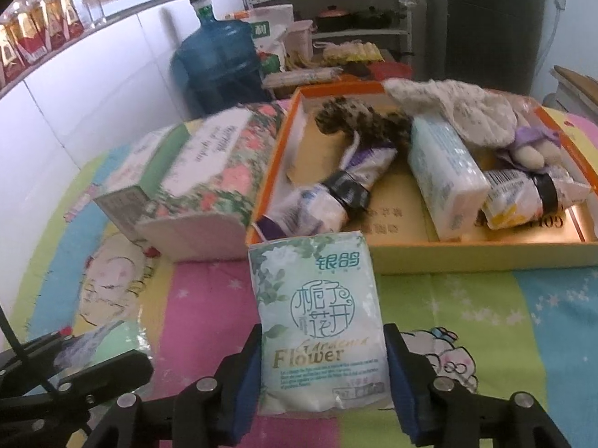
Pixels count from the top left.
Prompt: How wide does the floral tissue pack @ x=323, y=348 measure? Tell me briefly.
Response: The physical width of the floral tissue pack @ x=323, y=348 comes out to 4.7 centimeters.

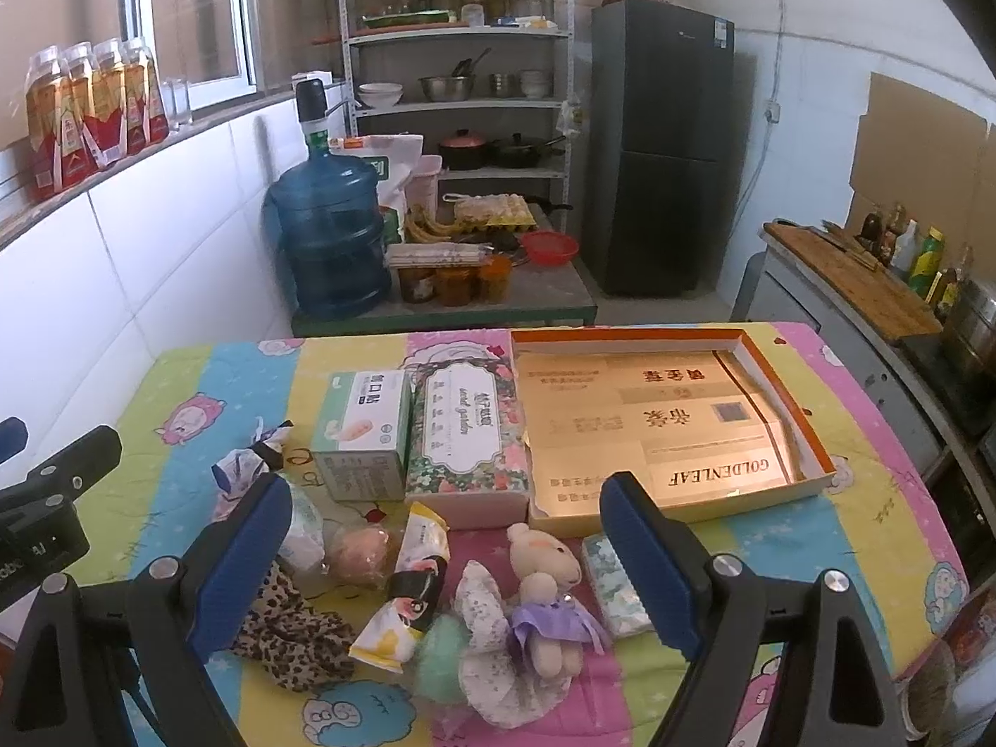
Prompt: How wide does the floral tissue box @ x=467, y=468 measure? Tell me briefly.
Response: The physical width of the floral tissue box @ x=467, y=468 comes out to 8.4 centimeters.

